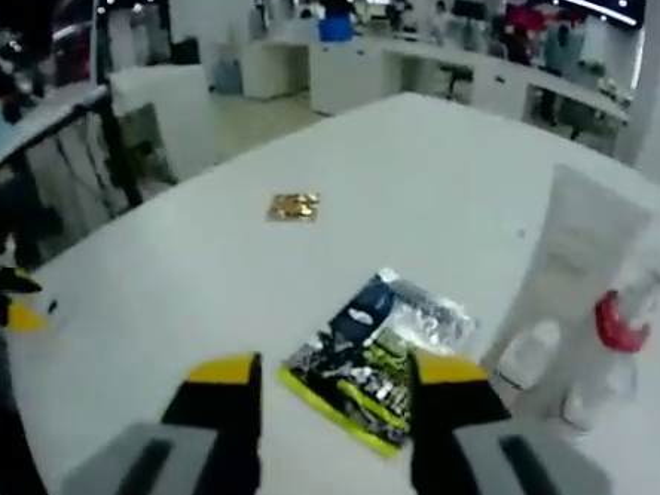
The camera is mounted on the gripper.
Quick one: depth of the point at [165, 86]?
1.47 m
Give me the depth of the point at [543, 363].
0.12 m
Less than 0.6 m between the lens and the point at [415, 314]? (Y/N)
Y
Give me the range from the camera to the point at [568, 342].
0.13 m
